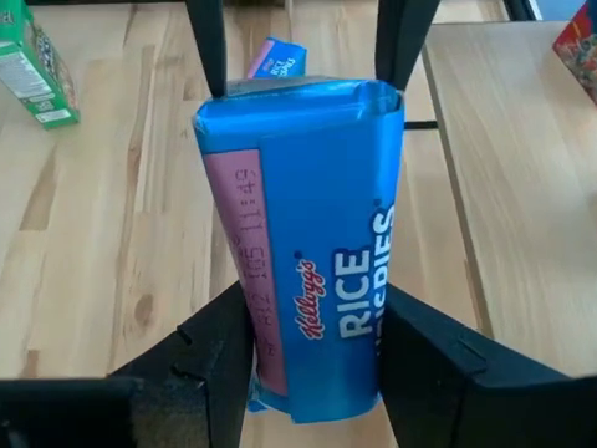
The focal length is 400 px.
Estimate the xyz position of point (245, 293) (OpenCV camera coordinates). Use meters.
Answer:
(-0.011, 0.015, 0.086)

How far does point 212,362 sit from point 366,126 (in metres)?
0.046

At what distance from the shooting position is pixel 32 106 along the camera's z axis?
0.436 metres

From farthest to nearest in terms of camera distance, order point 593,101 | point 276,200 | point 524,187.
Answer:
1. point 593,101
2. point 524,187
3. point 276,200

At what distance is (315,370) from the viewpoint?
0.089m

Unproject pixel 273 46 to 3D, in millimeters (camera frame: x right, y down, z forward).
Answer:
(-25, -167, 379)

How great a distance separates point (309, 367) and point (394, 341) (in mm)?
20

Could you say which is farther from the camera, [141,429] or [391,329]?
[391,329]

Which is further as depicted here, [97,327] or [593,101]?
[97,327]

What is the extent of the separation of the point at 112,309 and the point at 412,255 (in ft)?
1.033

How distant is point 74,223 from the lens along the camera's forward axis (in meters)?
0.430

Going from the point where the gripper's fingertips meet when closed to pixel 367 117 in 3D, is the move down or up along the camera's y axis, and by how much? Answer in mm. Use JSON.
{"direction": "up", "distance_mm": 36}

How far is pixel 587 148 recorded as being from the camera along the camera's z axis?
31.8 centimetres

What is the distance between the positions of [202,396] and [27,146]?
1.736 feet

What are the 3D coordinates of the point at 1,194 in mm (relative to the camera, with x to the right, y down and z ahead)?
(-340, -34, 439)

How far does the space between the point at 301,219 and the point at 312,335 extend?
26mm

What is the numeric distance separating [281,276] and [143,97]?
496mm

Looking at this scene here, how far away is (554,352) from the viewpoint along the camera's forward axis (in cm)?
25.6

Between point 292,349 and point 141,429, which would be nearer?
point 141,429

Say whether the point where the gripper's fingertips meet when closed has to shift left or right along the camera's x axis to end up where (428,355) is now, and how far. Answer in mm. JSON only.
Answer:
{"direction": "right", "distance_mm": 18}

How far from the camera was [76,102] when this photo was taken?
1.617 ft

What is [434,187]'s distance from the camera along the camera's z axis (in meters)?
0.469

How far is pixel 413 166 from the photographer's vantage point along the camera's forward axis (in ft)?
1.571

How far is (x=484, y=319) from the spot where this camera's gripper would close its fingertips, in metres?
0.201

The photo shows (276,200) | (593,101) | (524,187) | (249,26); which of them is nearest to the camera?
(276,200)

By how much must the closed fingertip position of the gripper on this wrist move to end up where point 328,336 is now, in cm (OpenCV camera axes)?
(0.2, 0.5, -2.4)

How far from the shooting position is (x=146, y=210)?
441 millimetres
